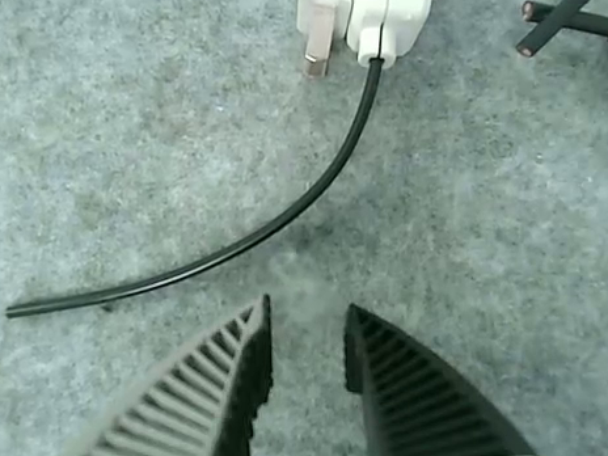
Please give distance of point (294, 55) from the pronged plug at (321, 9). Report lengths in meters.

about 0.014 m

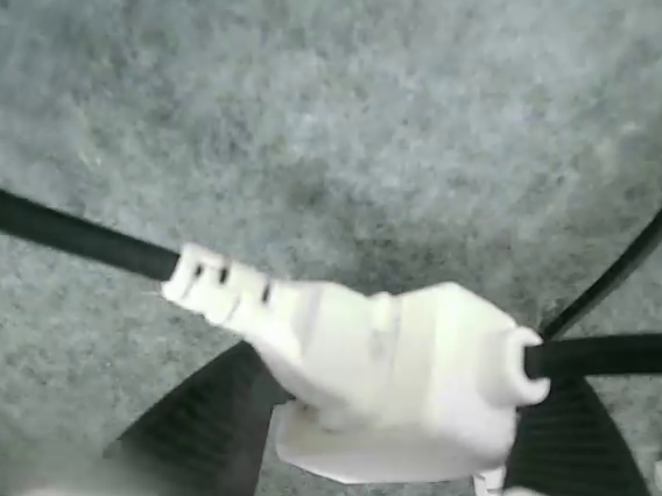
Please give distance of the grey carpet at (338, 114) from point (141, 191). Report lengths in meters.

about 0.044 m

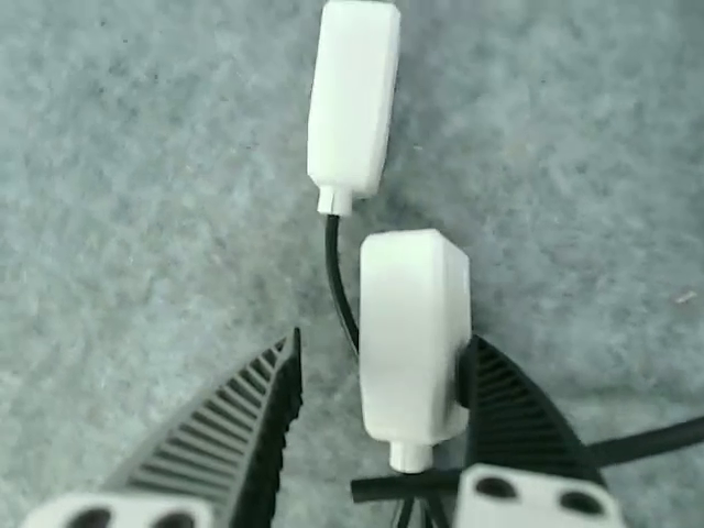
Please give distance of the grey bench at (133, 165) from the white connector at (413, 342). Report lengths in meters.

about 0.117 m

